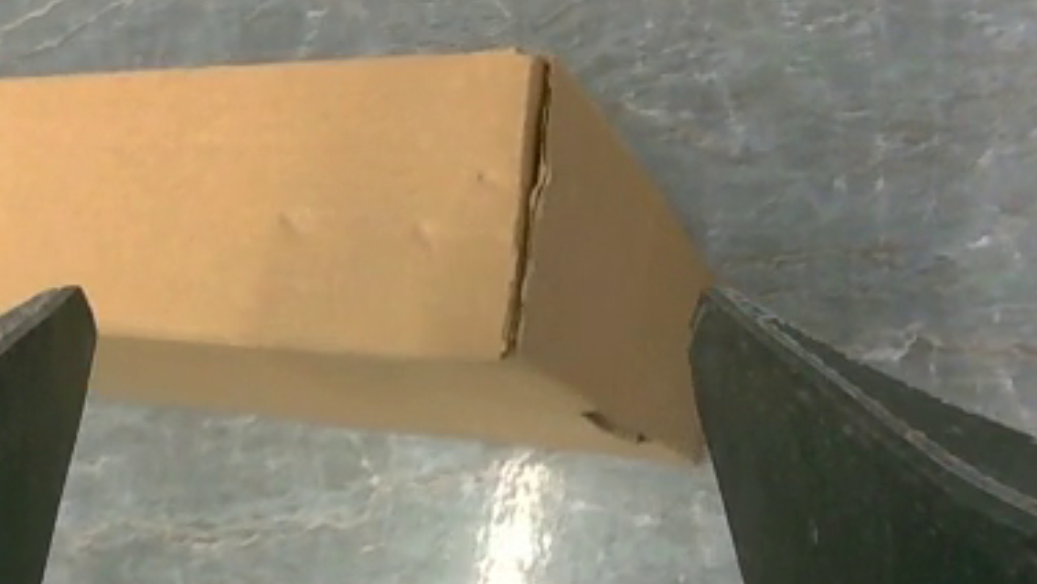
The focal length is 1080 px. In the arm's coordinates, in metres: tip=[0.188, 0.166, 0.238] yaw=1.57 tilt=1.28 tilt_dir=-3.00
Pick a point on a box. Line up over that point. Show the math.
Box: at (421, 245)
Where the gripper would land: (522, 383)
Error right in the picture ≈ -0.014 m
Error up in the picture ≈ 0.024 m
Picture right, in the arm's axes = (cos(yaw), sin(yaw)) = (cos(1.57), sin(1.57)) = (0.001, 1.000)
Picture up, in the arm's axes = (-sin(yaw), cos(yaw)) = (-1.000, 0.001)
Move = error right · picture right + error up · picture up = -0.014 · (0.001, 1.000) + 0.024 · (-1.000, 0.001) = (-0.024, -0.014) m
New position = tip + move = (0.188, 0.166) + (-0.024, -0.014) = (0.164, 0.152) m
Distance to move = √((-0.024)² + (-0.014)²) = 0.028 m
Lined up to begin with (within 0.02 m)? 0.028 ≥ 0.02, so no
